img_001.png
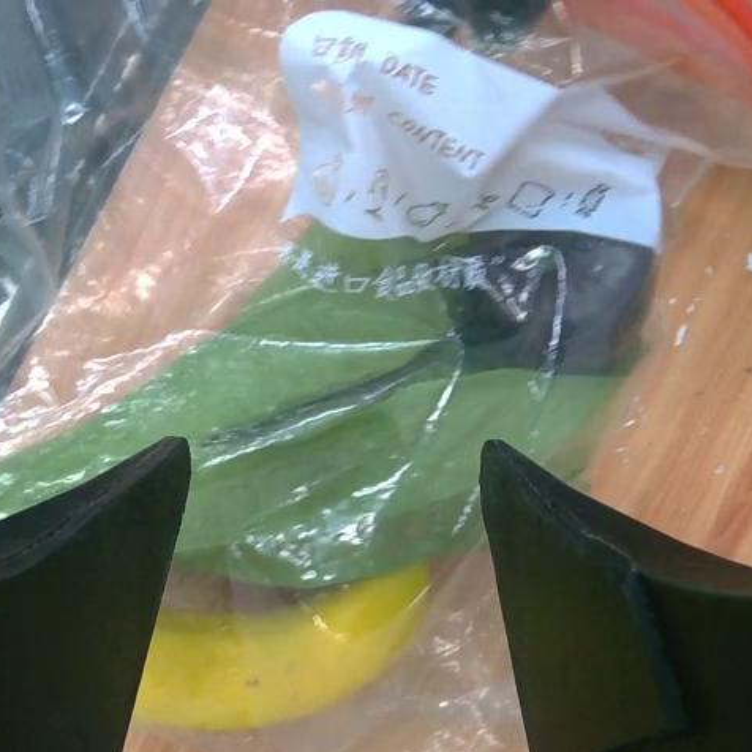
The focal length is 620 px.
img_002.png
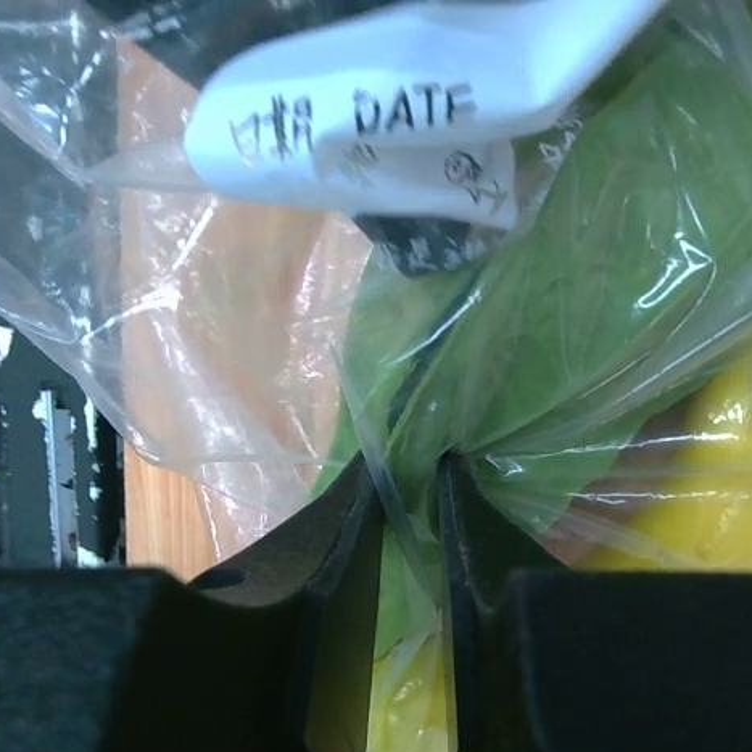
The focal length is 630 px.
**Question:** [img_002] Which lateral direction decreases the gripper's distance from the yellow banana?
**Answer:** Right

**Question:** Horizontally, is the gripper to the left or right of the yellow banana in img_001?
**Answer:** Right

